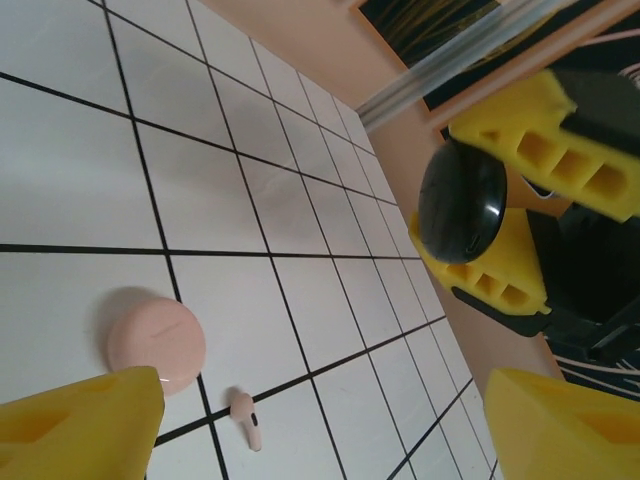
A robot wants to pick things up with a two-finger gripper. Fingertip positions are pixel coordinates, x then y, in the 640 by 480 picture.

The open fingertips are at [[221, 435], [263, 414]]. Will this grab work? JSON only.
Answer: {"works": true}

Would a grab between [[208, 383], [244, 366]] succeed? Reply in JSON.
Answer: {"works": false, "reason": "misses"}

